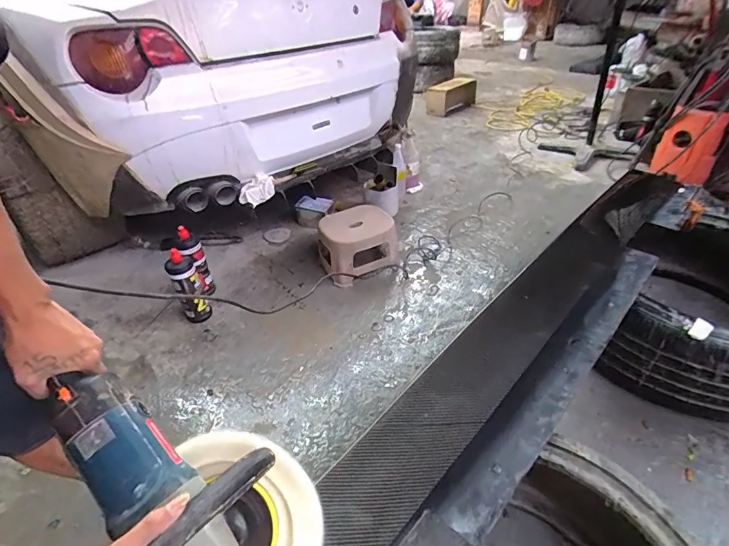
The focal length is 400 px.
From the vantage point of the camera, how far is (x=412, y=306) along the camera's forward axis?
136.6cm

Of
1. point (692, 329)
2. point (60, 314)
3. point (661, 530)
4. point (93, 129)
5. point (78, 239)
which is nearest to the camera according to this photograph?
point (60, 314)

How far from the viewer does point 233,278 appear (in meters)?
1.580

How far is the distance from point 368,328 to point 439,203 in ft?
3.218

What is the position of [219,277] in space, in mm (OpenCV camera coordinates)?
(-577, 19, 1595)

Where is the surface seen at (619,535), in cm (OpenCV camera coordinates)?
(47.8, 49.2, 75.0)

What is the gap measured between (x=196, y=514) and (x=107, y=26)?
1.377 metres

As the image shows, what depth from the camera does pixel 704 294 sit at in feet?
4.422

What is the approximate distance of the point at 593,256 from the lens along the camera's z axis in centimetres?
101.5

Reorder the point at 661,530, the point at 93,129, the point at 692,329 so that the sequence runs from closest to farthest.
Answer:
the point at 661,530
the point at 692,329
the point at 93,129

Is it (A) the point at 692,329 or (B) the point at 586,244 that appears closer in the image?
(A) the point at 692,329

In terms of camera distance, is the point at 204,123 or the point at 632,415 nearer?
the point at 632,415

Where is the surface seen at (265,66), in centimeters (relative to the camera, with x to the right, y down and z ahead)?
(-34.7, -72.6, 140.9)

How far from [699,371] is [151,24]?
1716 mm

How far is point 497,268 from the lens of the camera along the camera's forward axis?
1466 mm

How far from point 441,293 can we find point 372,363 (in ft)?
1.256

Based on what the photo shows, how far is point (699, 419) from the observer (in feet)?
3.295

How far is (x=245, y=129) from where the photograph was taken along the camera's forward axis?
138.2 cm

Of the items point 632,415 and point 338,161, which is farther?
point 338,161

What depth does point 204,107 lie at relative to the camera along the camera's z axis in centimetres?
128.3

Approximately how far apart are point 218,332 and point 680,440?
51.22 inches

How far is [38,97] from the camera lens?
3.823ft

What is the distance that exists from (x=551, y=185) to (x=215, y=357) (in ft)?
6.266
